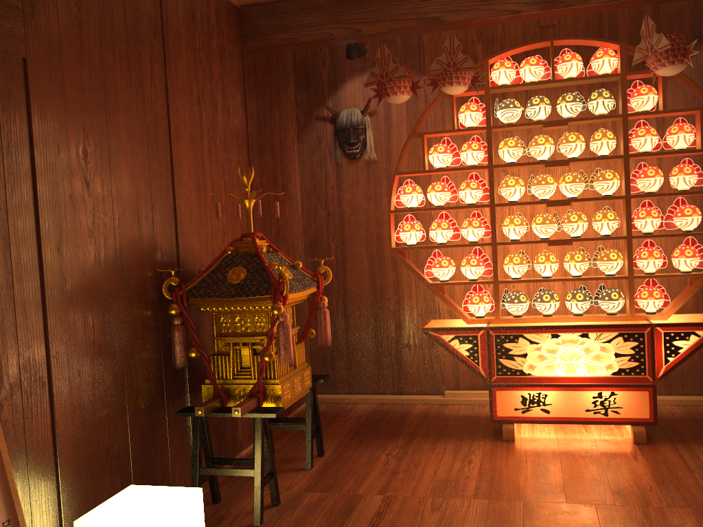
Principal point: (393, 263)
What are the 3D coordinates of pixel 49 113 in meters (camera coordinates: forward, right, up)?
(2.06, -1.17, 0.51)

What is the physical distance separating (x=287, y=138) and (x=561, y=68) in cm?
185

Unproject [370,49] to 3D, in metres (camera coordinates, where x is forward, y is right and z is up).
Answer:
(4.20, -0.16, 1.48)

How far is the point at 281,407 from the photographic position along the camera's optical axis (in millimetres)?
2570

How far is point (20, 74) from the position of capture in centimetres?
197

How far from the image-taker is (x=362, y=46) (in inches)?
145

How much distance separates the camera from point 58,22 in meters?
2.14

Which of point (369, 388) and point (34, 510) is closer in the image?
point (34, 510)

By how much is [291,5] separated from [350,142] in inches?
39.5

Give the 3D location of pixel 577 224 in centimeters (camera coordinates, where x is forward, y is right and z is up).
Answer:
(336, 101, 22)

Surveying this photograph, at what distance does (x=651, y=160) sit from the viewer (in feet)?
12.6

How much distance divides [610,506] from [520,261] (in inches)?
55.2

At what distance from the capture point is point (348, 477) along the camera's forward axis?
2.92m

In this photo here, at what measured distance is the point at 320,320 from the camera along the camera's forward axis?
3.02 metres

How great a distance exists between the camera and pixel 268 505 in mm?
2663

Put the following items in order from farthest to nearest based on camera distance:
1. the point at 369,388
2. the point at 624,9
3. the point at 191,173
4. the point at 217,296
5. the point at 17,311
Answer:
the point at 369,388 > the point at 624,9 > the point at 191,173 > the point at 217,296 > the point at 17,311

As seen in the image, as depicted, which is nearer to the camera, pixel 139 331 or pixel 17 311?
pixel 17 311

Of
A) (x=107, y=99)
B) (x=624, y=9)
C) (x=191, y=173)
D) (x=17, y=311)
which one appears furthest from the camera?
(x=624, y=9)

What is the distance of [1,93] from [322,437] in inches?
84.6

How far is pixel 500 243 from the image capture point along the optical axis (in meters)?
3.47

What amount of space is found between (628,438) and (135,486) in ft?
8.02

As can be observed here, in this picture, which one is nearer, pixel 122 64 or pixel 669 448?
pixel 122 64

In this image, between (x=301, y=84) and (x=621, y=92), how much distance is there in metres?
2.19
